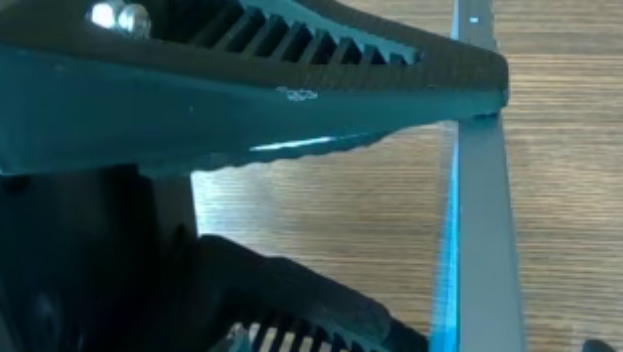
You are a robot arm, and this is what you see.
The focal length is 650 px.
Guess how far the surface at column 139, row 19 is from the lens. Answer in cm. No need to be exact.
Answer: About 10 centimeters.
Camera distance of the surface at column 601, row 314? Answer in cm. No need to be exact.
Answer: About 29 centimeters.
Is it more than 10 centimeters from the camera to the surface at column 292, row 298? Yes or no?
Answer: Yes.
Compute the depth of the surface at column 226, row 27 in camera coordinates. Answer in cm. No need to be exact.
Answer: About 13 centimeters.
